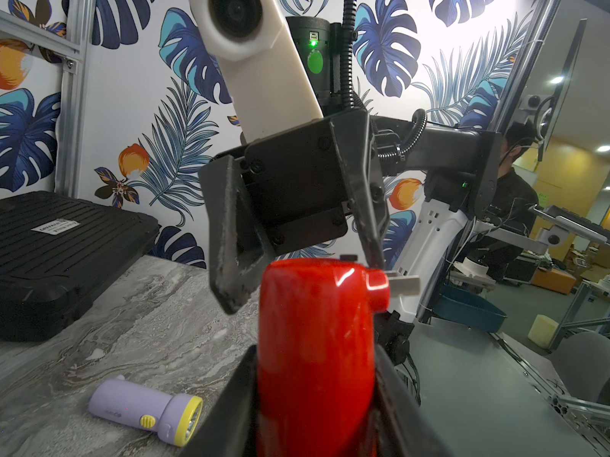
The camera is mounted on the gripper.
(1) How far into the scene is the spot at pixel x=53, y=97, counting from the camera?
Solution: 0.587 m
(2) What is the direct line distance between the spot at pixel x=53, y=97 and the spot at pixel x=304, y=433?
Solution: 0.830 m
(3) So how far away from us is the spot at pixel x=84, y=205 in this picture?
Solution: 0.623 m
(4) Depth reading at the spot at pixel x=41, y=160?
Solution: 0.609 m
(5) Compute the norm of the vector from the spot at pixel x=84, y=205 to the spot at pixel x=41, y=160.
Solution: 0.130 m
(6) What distance separates the spot at pixel x=310, y=379 from the camera?
Solution: 0.066 m
